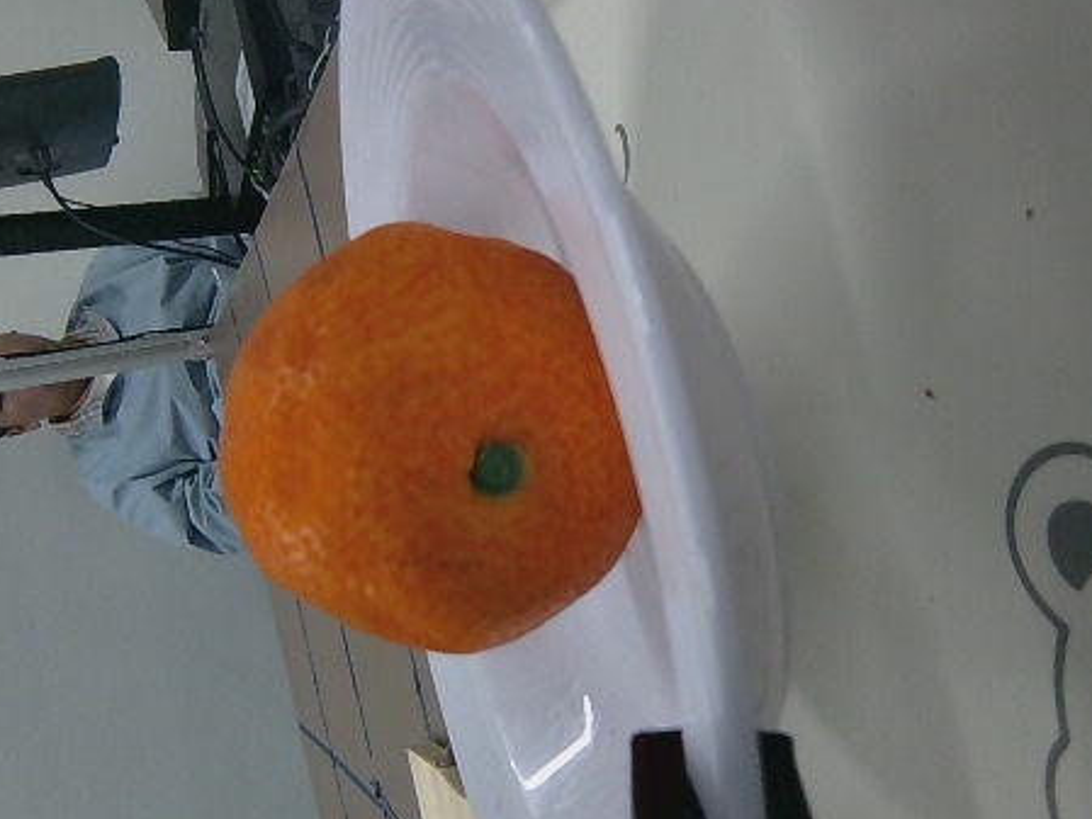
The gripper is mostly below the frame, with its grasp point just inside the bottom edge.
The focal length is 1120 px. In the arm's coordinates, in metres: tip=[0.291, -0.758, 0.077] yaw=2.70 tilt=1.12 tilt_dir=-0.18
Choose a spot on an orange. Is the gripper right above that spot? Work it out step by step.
Orange: pixel (431, 479)
Where the gripper would land: (1089, 671)
Error right in the image ~ -0.038 m
Error up in the image ~ 0.042 m
Image right, in the arm's axes = (cos(yaw), sin(yaw)) = (cos(2.70), sin(2.70)) = (-0.904, 0.427)
Image up, in the arm's axes = (-sin(yaw), cos(yaw)) = (-0.427, -0.904)
Move = error right * image right + error up * image up = -0.038 * (-0.904, 0.427) + 0.042 * (-0.427, -0.904) = (0.016, -0.054) m
Target = tip + move = (0.291, -0.758) + (0.016, -0.054) = (0.307, -0.812) m
Distance to move = sqrt(0.016**2 + (-0.054)**2) = 0.056 m
Lined up (within 0.02 m)? 0.056 >= 0.02, so no
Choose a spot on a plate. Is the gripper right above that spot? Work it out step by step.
Plate: pixel (468, 127)
Where the gripper would land: (1089, 671)
Error right in the image ~ -0.109 m
Error up in the image ~ 0.086 m
Image right, in the arm's axes = (cos(yaw), sin(yaw)) = (cos(2.70), sin(2.70)) = (-0.904, 0.427)
Image up, in the arm's axes = (-sin(yaw), cos(yaw)) = (-0.427, -0.904)
Move = error right * image right + error up * image up = -0.109 * (-0.904, 0.427) + 0.086 * (-0.427, -0.904) = (0.062, -0.124) m
Target = tip + move = (0.291, -0.758) + (0.062, -0.124) = (0.353, -0.882) m
Distance to move = sqrt(0.062**2 + (-0.124)**2) = 0.139 m
Lined up (within 0.02 m)? 0.139 >= 0.02, so no
